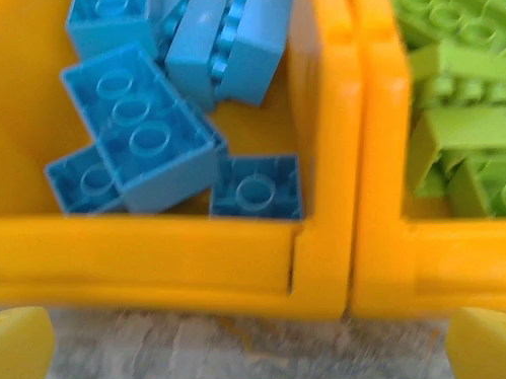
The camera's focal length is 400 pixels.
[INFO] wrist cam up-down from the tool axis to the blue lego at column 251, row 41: up by 5 cm
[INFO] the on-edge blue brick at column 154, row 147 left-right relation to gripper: left
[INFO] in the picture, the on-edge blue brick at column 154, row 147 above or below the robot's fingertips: above
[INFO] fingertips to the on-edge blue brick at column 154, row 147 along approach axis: 5 cm
